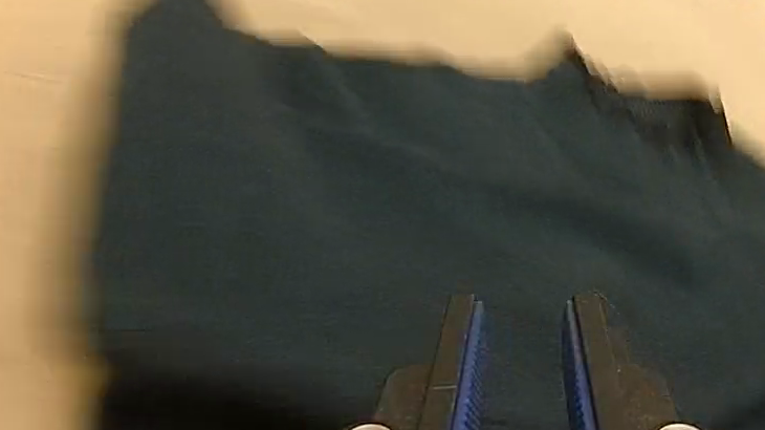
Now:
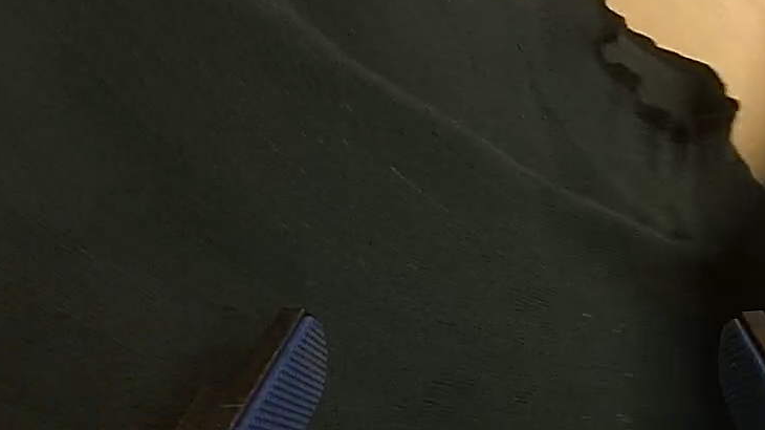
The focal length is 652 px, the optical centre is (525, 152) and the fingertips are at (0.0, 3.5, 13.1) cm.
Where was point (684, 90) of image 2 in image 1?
[676, 107]
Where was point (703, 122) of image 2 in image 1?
[702, 128]
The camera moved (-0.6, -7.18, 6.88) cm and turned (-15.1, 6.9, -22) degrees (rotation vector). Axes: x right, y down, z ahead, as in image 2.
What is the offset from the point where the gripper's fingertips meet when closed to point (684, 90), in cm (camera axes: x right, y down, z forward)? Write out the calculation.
Same point in image 1: (676, 107)
Lens distortion: small
Corrected for the turn = (676, 107) rotated by (15.1, -6.9, 22) degrees = (640, -18)
Disparity in y = -18 − 90 = -108 px
Pixels from centre = -18 − 152 = -170 px
Depth = (focal length × move down − pixels from centre × move ahead) / disparity = (652 × (-7.18) − (-170) × 6.88) / (-108) = (-4681.36 − (-1169.6)) / (-108) = -3511.76 / (-108) = 32.5 cm
Right of the camera ≈ 8.1 cm
Down from the camera ≈ -3.1 cm
From the fingertips = (right, down, depth) − fingertips = (8.1, -3.1, 32.5) − (0.0, 3.5, 13.1) = (8.1, -6.6, 19.4) cm
Would closing now pinch that exact spot? no
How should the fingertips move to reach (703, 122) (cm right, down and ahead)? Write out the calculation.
Same point in image 1: (702, 128)
Lens distortion: small
Corrected for the turn = (702, 128) rotated by (15.1, -6.9, 22) degrees = (655, 12)
Disparity in y = 12 − 122 = -110 px
Pixels from centre = 12 − 152 = -140 px
Depth = (focal length × move down − pixels from centre × move ahead) / disparity = (652 × (-7.18) − (-140) × 6.88) / (-110) = (-4681.36 − (-963.2)) / (-110) = -3718.16 / (-110) = 33.8 cm
Right of the camera ≈ 9.5 cm
Down from the camera ≈ -1.6 cm
From the fingertips = (right, down, depth) − fingertips = (9.5, -1.6, 33.8) − (0.0, 3.5, 13.1) = (9.5, -5.1, 20.7) cm
Would closing now pinch that exact spot? no
